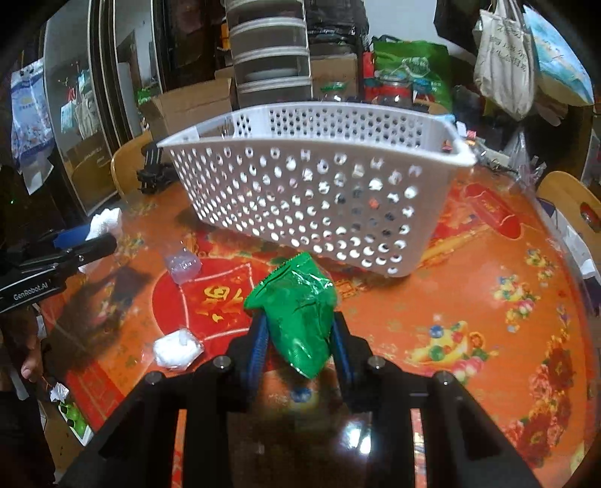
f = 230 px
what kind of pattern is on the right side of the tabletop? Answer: It has a colourful floral print on an orange background.
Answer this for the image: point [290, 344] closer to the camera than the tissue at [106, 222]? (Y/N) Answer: Y
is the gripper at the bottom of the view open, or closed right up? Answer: Partly open, around a green packet
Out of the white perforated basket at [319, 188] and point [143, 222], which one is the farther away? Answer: Looks like point [143, 222].
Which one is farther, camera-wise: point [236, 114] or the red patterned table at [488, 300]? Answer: That would be point [236, 114].
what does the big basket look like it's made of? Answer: It looks like it's made of plastic.
